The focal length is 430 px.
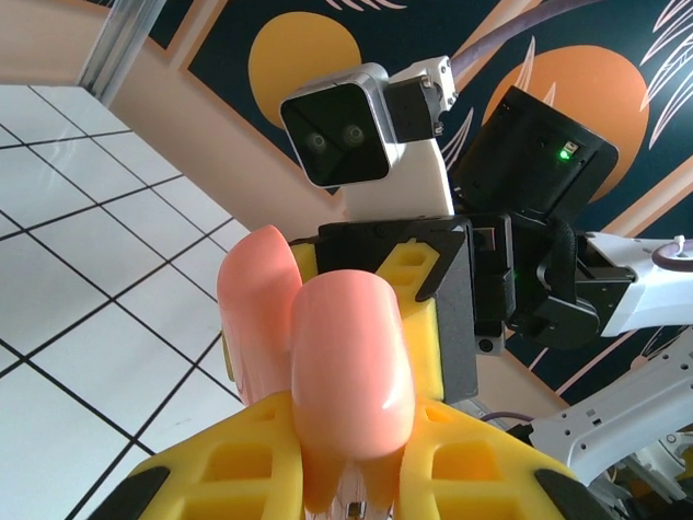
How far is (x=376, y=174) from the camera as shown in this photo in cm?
17.9

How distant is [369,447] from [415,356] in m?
0.060

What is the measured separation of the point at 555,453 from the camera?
0.428 metres

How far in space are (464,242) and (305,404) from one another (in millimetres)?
97

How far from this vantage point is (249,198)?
2.427 feet

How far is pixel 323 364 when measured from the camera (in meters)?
0.069

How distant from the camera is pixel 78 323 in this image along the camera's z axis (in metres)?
0.367

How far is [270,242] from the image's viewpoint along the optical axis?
94mm

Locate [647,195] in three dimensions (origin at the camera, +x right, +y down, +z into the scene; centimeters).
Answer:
(44.4, -9.5, 63.4)

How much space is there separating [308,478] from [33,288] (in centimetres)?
39.0

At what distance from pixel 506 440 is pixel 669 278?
280mm

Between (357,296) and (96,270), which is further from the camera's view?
(96,270)

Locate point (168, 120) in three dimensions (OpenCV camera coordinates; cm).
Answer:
(-29.7, -23.2, 71.8)

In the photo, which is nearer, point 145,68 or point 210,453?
point 210,453

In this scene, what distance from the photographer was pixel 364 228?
0.190 m

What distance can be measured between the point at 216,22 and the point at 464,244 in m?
0.664

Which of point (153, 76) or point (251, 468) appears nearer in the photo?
point (251, 468)

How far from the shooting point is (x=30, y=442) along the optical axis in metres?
0.282

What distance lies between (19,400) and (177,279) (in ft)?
0.694

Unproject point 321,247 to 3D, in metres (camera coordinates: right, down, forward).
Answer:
(-0.011, -0.005, 0.188)

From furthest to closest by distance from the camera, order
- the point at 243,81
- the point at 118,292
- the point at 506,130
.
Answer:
the point at 243,81 → the point at 118,292 → the point at 506,130

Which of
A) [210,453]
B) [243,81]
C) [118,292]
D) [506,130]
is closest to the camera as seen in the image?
[210,453]

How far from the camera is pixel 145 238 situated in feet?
1.642
